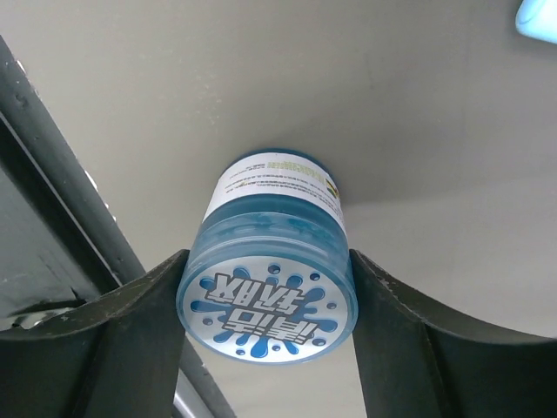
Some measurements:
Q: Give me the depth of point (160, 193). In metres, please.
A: It's roughly 0.178 m from the lens.
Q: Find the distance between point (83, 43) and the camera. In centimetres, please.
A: That's 13.9 cm.
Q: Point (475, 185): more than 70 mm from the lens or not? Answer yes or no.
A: yes
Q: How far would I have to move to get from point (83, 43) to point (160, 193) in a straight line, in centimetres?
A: Estimated: 7.4 cm.
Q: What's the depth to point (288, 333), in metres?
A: Estimated at 0.123 m.
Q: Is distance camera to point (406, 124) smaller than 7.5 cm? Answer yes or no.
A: no
